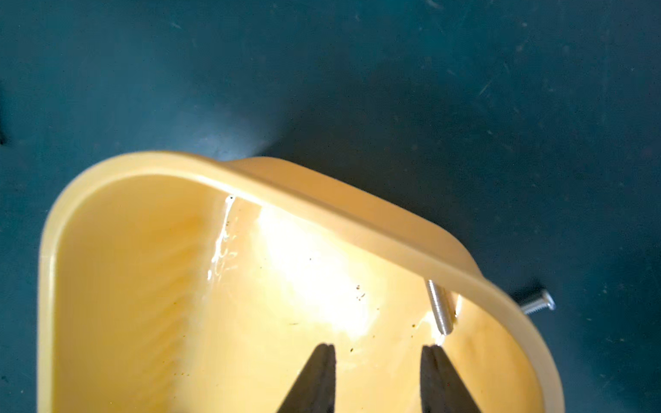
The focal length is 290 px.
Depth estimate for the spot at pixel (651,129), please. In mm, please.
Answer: 101 mm.
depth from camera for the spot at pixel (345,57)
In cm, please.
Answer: 12.7 cm from the camera.
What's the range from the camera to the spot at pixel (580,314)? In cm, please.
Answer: Roughly 12.7 cm.
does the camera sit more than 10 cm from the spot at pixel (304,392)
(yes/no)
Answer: No.
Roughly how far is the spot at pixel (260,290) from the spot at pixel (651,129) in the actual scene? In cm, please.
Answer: About 19.1 cm apart.
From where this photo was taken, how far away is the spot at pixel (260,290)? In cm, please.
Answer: Close to 16.1 cm.
